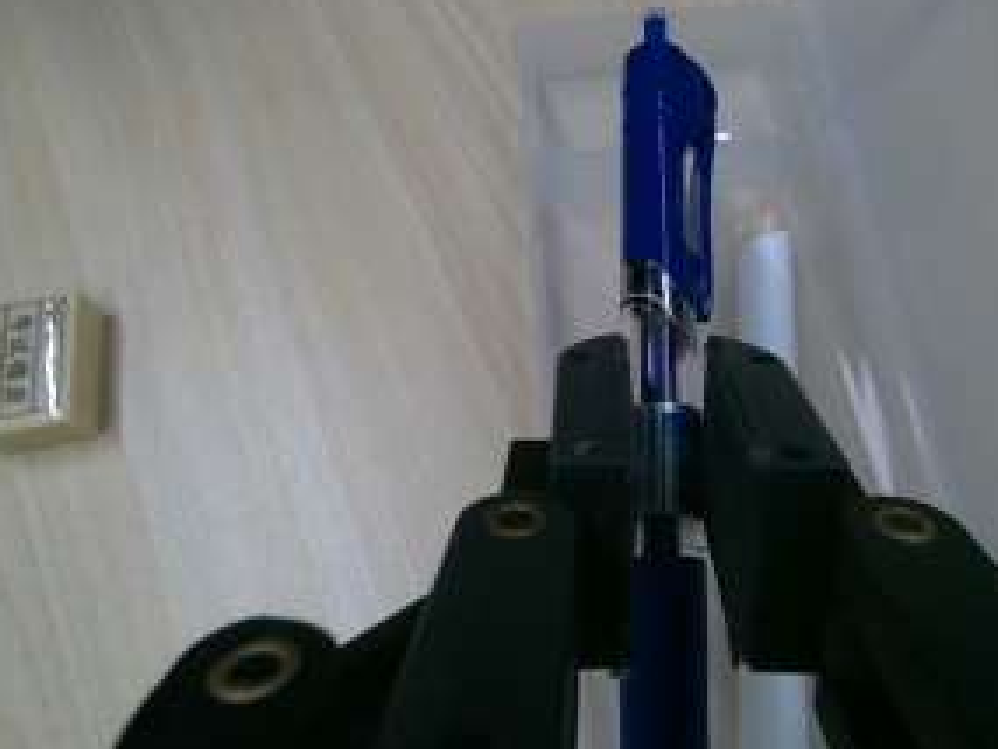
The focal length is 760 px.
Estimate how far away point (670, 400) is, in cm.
9.2
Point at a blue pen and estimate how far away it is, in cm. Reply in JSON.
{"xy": [667, 85], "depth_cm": 10.7}
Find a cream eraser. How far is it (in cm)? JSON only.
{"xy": [40, 334], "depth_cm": 16.7}
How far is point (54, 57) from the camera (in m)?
0.215
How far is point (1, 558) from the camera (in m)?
0.161
